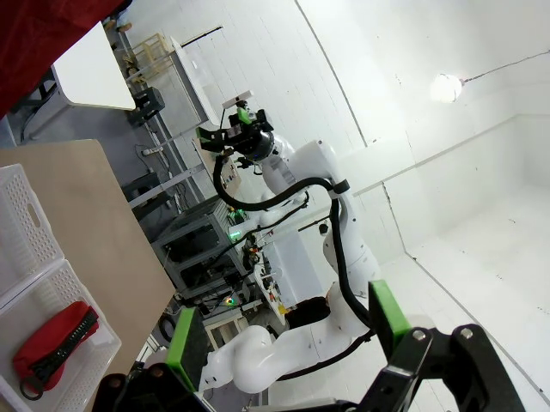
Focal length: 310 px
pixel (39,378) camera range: 0.34 meters
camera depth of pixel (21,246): 0.47 meters
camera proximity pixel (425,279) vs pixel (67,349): Pixel (67,349)
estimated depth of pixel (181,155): 4.39 meters
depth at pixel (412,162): 4.02 meters
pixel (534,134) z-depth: 3.39 meters
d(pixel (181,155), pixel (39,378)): 4.29 meters
